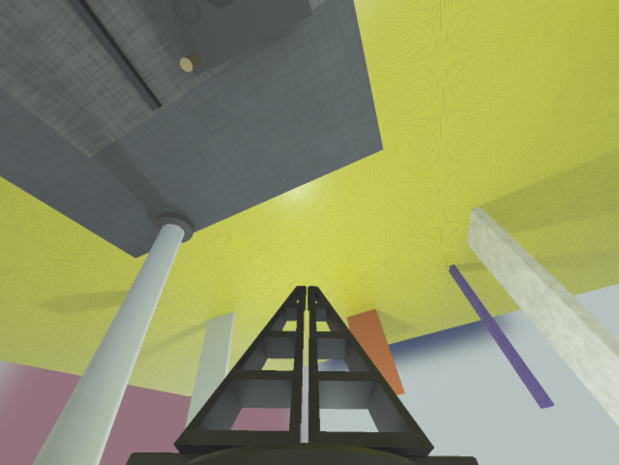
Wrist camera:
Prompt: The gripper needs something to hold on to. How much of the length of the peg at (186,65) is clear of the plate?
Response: Around 45 mm

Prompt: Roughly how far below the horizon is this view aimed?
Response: Around 45°

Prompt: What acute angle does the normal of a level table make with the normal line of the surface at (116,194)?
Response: Around 0°

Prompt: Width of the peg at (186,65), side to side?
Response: Around 14 mm

